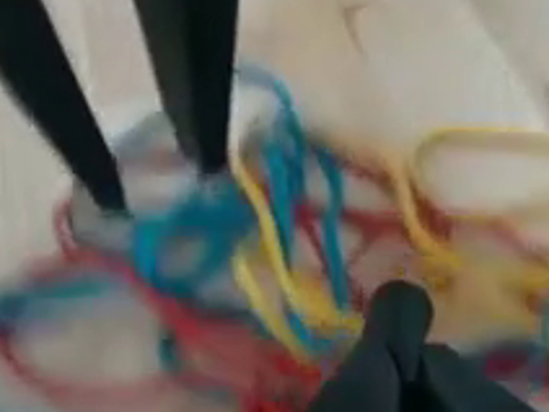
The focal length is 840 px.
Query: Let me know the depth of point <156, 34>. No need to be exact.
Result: 7 inches
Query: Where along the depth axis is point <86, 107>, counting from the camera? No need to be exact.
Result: 6 inches
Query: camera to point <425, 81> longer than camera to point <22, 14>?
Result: yes
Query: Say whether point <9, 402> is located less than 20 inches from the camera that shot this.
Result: yes
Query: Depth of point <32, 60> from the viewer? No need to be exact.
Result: 6 inches
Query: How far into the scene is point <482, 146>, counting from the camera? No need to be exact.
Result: 10 inches
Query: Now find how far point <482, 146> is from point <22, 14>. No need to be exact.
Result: 6 inches
